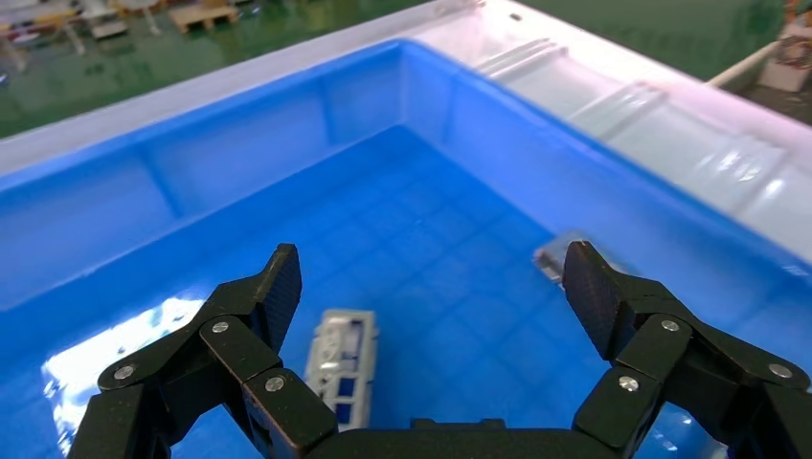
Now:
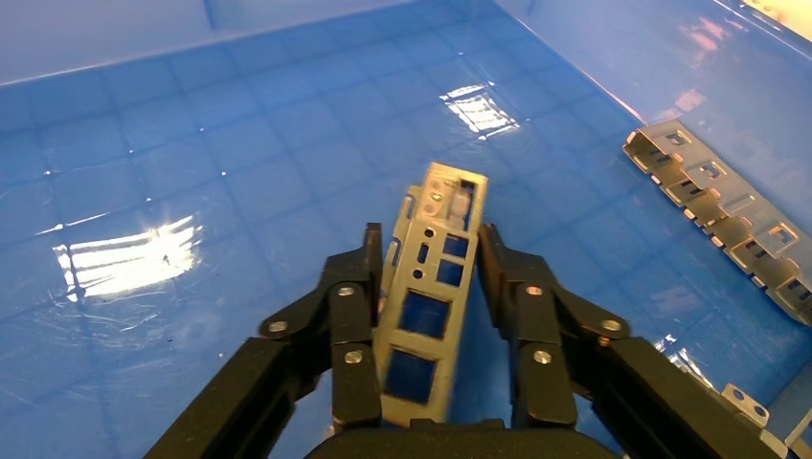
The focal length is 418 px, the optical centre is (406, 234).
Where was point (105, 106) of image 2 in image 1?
[104, 301]
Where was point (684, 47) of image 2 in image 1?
[558, 180]
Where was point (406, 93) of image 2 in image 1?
[350, 242]
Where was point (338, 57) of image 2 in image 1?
[291, 219]
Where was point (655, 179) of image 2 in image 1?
[561, 286]
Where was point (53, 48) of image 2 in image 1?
[59, 262]
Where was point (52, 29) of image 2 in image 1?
[58, 250]
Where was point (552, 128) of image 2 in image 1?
[472, 253]
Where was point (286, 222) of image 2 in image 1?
hidden
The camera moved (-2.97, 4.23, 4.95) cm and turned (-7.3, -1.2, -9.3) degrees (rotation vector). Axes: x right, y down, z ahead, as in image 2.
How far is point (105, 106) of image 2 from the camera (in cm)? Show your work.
Same point in image 1: (104, 301)
Lens distortion: small
Without the rotation = (104, 301) rotated by (7.3, 1.2, 9.3) degrees = (116, 199)
Shift in y = 199 - 106 = 93 px
Pixels from centre = 199 - 234 = -35 px
Depth = (focal length · move down - pixels from centre · move ahead) / shift = (418 · 4.23 - (-35) · 4.95) / 93 = (1768.14 - (-173.25)) / 93 = 1941.39 / 93 = 20.9 cm
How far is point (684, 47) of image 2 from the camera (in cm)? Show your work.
Same point in image 1: (558, 180)
Lens distortion: small
Without the rotation = (558, 180) rotated by (7.3, 1.2, 9.3) degrees = (583, 151)
Shift in y = 151 - 47 = 104 px
Pixels from centre = 151 - 234 = -83 px
Depth = (focal length · move down - pixels from centre · move ahead) / shift = (418 · 4.23 - (-83) · 4.95) / 104 = (1768.14 - (-410.85)) / 104 = 2178.99 / 104 = 21.0 cm
